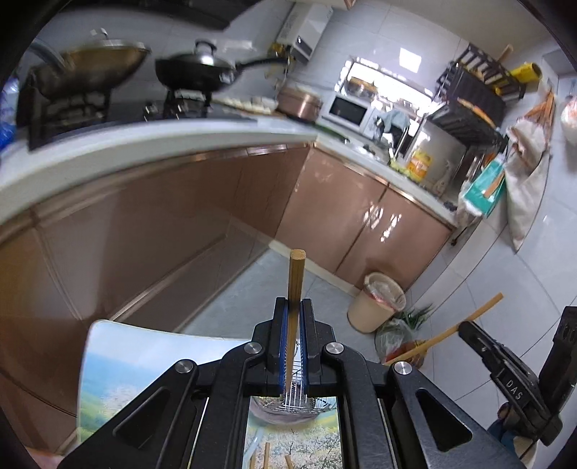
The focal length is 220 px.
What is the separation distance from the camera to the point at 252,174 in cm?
71.2

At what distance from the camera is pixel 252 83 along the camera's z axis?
1125mm

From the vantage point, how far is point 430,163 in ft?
4.19

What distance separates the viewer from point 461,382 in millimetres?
533

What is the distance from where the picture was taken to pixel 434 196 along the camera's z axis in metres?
1.04

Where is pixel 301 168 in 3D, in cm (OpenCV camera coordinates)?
(4.7, -42.4, 116.4)

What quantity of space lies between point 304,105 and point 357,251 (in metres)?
1.00

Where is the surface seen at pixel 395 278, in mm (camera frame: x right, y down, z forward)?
(614, 198, 1232)

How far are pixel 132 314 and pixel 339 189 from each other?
107.6 cm

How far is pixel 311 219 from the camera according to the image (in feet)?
4.23

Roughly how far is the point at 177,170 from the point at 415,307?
1226 millimetres

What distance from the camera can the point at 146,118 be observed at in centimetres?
33.8

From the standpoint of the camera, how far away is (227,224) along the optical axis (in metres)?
0.75

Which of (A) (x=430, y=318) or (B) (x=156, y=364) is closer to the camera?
(B) (x=156, y=364)

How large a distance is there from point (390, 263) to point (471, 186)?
644 mm

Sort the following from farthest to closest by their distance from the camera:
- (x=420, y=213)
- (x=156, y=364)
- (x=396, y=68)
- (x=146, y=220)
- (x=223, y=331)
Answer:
(x=396, y=68)
(x=420, y=213)
(x=223, y=331)
(x=146, y=220)
(x=156, y=364)

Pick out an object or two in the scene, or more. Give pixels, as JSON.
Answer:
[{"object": "wooden chopstick", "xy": [296, 274]}]
